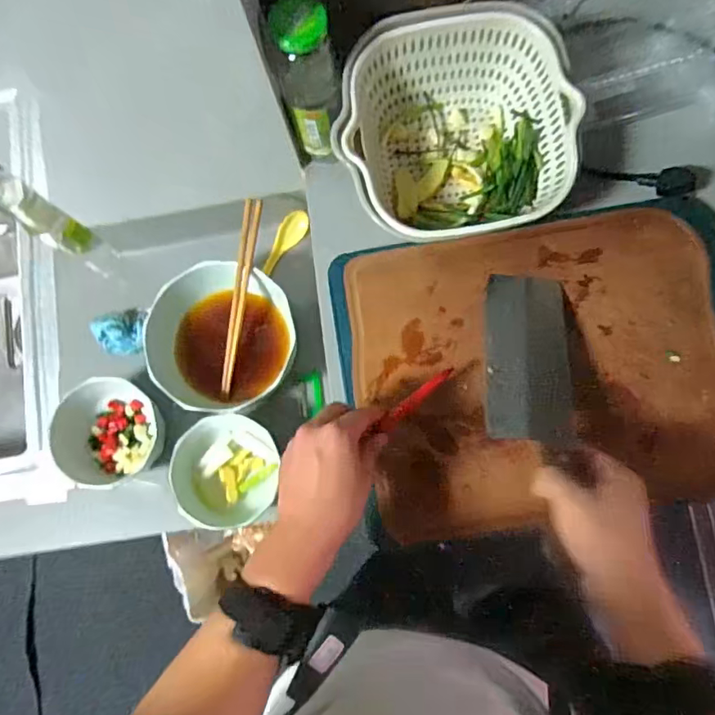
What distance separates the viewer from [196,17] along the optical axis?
43.47 inches

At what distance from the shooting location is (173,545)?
0.685 meters

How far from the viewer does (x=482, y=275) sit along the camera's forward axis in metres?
0.520

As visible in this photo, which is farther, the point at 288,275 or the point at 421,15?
the point at 288,275

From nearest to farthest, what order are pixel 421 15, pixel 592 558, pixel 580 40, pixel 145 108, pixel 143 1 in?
pixel 592 558 → pixel 421 15 → pixel 580 40 → pixel 143 1 → pixel 145 108

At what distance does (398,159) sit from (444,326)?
18.9cm

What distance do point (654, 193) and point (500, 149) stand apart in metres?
0.165

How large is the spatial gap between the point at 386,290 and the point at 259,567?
0.959 ft

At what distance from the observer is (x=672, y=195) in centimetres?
52.1

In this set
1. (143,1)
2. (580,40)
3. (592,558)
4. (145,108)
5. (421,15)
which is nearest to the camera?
(592,558)

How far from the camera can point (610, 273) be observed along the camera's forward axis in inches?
19.71

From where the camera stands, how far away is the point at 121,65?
3.495 feet

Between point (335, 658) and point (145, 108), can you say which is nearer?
point (335, 658)

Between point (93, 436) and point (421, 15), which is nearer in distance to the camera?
point (421, 15)

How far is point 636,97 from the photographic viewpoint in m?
0.596

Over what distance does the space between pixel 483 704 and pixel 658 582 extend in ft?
0.614

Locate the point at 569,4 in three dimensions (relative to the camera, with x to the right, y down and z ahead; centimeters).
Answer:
(24.3, -40.1, 60.9)

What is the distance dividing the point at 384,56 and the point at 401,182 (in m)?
0.113

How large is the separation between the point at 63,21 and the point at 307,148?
712 mm

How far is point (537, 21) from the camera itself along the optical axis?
0.480m

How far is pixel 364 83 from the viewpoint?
0.519m

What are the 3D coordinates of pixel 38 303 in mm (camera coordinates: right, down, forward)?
(-425, -69, 716)

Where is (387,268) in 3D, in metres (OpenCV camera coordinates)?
(0.031, -0.089, 0.535)
